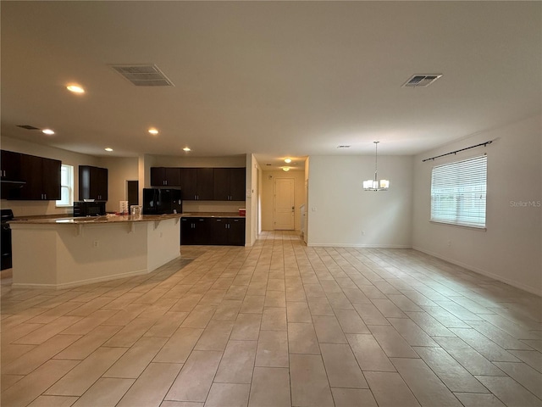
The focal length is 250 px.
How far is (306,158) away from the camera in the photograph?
7.73 meters

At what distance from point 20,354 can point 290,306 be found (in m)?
2.59

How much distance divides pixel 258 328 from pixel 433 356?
5.24 feet

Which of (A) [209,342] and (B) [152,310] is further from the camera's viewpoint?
(B) [152,310]

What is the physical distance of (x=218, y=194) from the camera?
7.81 metres

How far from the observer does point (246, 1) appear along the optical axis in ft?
5.35

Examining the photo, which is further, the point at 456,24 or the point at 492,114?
the point at 492,114

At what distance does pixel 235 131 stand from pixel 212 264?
8.99ft

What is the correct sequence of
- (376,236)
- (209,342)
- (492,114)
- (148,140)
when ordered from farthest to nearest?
(376,236)
(148,140)
(492,114)
(209,342)

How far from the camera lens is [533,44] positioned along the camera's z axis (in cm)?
204

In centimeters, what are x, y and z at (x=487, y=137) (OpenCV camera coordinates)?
(400, -121, 459)

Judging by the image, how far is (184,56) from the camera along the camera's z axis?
89.0 inches

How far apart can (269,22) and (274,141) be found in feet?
12.2

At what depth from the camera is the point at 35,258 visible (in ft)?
12.0

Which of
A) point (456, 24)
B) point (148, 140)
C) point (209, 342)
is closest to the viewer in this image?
point (456, 24)

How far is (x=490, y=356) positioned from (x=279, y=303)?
2.10 m

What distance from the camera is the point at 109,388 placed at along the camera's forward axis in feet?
5.69

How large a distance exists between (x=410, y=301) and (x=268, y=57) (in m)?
3.44

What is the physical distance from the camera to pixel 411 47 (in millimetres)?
2088

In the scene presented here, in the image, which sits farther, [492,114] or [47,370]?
[492,114]

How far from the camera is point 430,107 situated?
3428 mm

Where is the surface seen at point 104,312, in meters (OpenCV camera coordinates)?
(-1.96, 1.28, 2.93)

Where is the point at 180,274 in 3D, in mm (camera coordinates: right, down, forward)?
(-1629, 1277, 4480)
